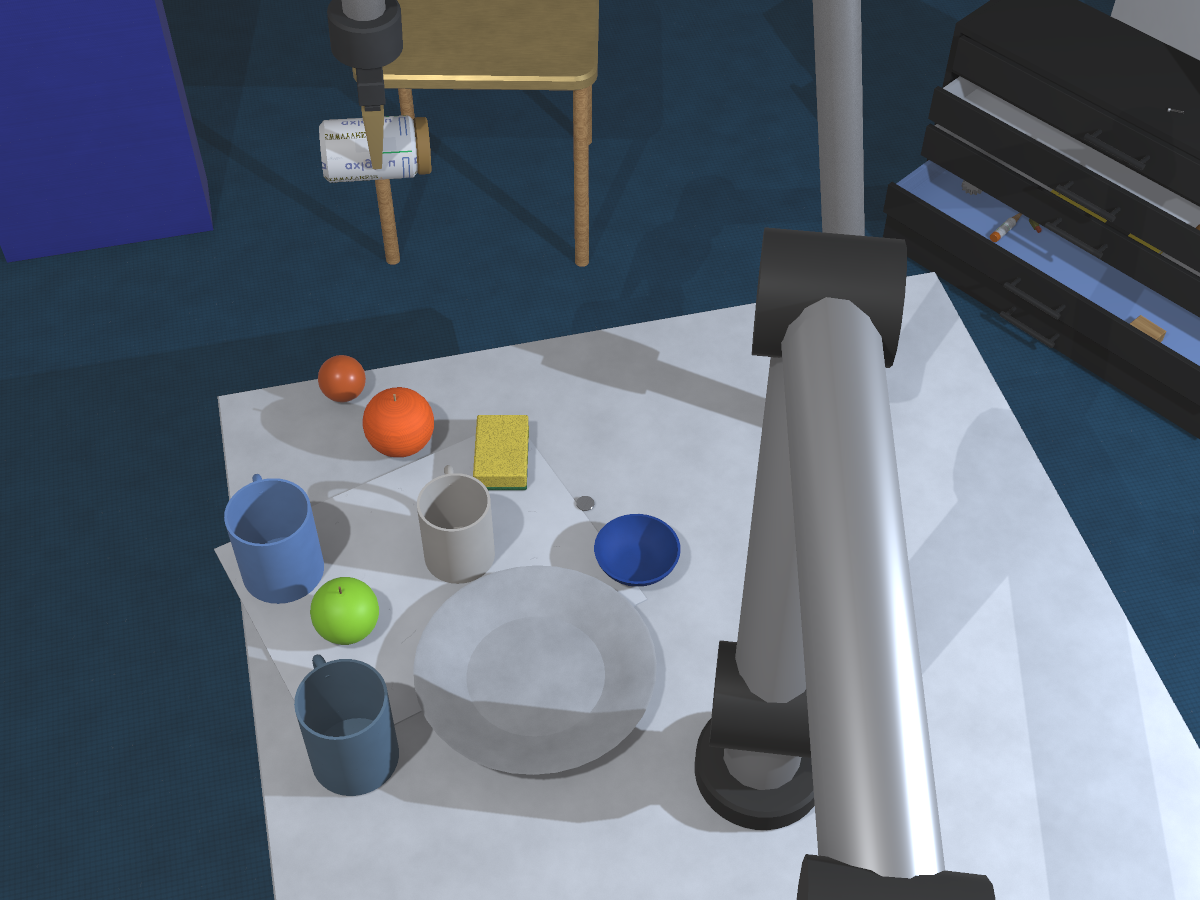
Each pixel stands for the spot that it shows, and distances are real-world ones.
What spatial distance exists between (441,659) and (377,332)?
56.61 inches

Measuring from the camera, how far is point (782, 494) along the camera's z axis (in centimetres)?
124.3

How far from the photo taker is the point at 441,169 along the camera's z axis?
10.641 feet

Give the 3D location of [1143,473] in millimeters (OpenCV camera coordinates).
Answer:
(969, 42, 2716)

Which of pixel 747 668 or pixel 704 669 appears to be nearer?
pixel 747 668

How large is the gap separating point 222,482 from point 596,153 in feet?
3.68

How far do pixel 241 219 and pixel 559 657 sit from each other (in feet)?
5.98

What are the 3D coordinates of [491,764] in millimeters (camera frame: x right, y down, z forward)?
(-107, 311, 1504)

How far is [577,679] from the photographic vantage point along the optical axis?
5.212 feet

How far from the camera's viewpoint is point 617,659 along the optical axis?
159.9 centimetres

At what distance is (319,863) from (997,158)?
2.08 m

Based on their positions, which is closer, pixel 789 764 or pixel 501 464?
pixel 789 764

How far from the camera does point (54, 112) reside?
110.95 inches

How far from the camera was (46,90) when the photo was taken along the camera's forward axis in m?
2.78

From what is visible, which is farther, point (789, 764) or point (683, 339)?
point (683, 339)

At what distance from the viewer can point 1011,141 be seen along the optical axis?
2.79 m

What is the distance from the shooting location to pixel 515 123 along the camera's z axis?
3343 millimetres
